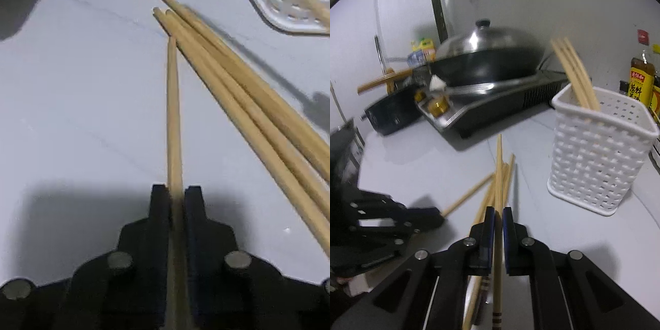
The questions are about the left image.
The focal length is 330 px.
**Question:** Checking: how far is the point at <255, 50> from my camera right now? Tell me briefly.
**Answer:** Around 18.7 cm.

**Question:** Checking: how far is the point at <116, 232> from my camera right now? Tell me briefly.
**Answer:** 12.9 cm, roughly.

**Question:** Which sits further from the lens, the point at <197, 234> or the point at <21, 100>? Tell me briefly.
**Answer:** Looks like the point at <21, 100>.

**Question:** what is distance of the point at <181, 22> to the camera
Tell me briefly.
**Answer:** Maybe 18.6 cm.

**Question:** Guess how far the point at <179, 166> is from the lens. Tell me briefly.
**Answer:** I'd estimate 14.4 cm.

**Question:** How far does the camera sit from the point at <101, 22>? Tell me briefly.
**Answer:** That's 18.5 cm.

